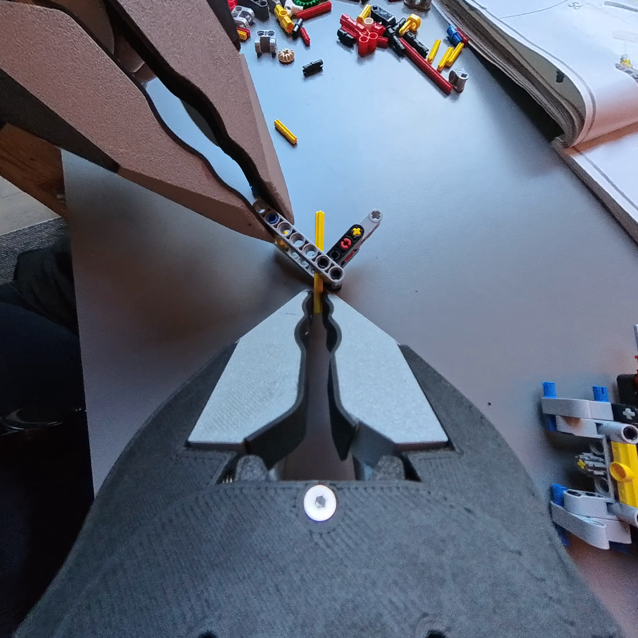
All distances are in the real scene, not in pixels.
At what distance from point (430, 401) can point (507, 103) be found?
0.24m

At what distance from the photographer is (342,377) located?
3.24 inches

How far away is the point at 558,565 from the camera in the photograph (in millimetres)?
46

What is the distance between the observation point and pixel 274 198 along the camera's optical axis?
121mm

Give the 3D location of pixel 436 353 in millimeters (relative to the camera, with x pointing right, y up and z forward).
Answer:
(66, -19, 150)

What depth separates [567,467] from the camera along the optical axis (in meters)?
0.13

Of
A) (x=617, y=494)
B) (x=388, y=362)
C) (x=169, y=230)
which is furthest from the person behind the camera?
(x=169, y=230)

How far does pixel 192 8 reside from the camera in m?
0.09

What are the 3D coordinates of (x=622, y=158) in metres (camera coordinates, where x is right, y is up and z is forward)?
(0.199, 0.106, 0.176)

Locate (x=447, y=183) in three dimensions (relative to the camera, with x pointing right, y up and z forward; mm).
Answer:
(86, 91, 180)

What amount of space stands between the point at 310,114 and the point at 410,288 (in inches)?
5.97

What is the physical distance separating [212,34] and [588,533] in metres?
0.24

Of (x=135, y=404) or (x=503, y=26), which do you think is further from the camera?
(x=503, y=26)

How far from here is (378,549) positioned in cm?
4.4

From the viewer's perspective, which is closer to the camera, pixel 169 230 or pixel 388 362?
pixel 388 362

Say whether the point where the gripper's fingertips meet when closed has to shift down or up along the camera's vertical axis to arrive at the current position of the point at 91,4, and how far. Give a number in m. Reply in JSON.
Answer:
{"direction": "up", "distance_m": 0.095}

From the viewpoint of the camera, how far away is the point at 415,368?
0.281 ft

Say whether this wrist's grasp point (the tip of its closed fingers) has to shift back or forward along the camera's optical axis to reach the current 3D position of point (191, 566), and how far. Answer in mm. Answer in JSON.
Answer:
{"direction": "back", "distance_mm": 111}

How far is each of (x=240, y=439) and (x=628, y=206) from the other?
0.827 ft

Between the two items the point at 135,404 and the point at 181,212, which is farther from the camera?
the point at 181,212

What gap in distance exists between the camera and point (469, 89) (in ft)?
0.66

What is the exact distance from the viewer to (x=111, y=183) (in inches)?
7.34

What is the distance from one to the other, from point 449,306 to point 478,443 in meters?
0.11

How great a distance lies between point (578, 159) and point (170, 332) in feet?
0.93

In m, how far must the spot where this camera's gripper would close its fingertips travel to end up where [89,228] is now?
0.16

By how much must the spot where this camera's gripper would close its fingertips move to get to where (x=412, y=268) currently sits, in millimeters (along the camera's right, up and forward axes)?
(58, 17, 11)

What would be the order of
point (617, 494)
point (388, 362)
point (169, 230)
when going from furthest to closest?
point (169, 230) → point (617, 494) → point (388, 362)
